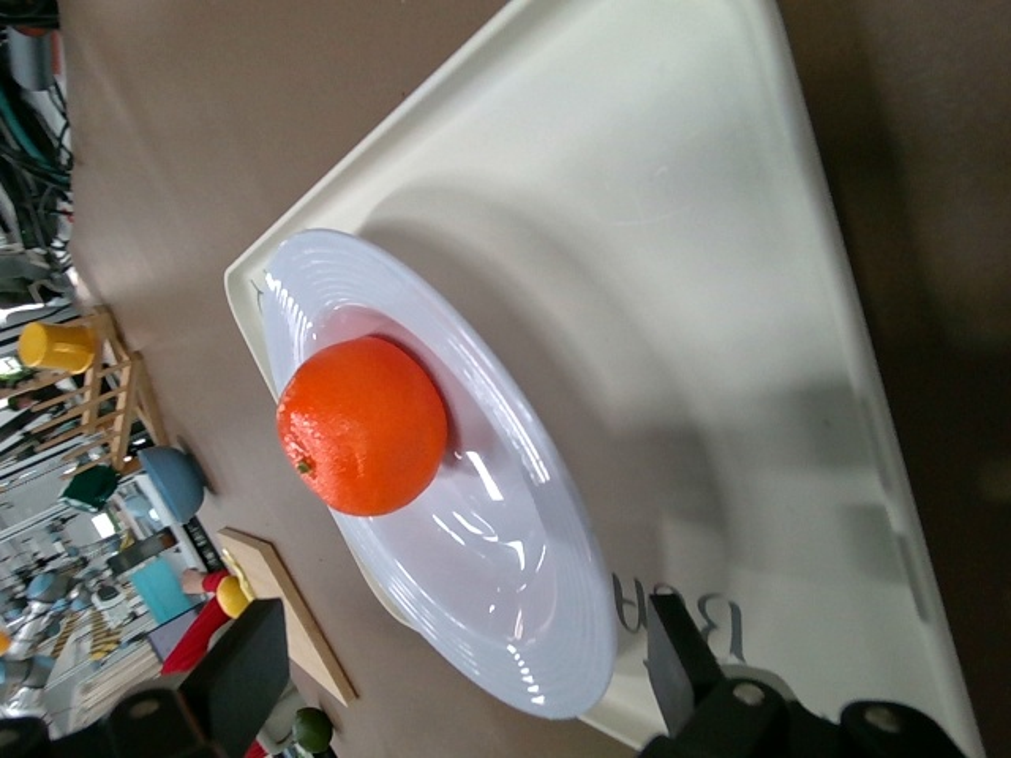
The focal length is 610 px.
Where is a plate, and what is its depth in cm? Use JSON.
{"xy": [506, 537], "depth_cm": 28.1}
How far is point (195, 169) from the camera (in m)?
0.390
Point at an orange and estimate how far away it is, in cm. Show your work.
Location: (359, 427)
Endpoints: (313, 355), (418, 495)
Span in pixels = √((418 − 313)² + (495 − 355)²) = 175 px
Physical span ≈ 7.0 cm
Distance = focal length × physical span ÷ span in pixels = 610 × 7.0 ÷ 175 = 24.4 cm
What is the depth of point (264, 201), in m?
0.333
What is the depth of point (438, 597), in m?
0.312
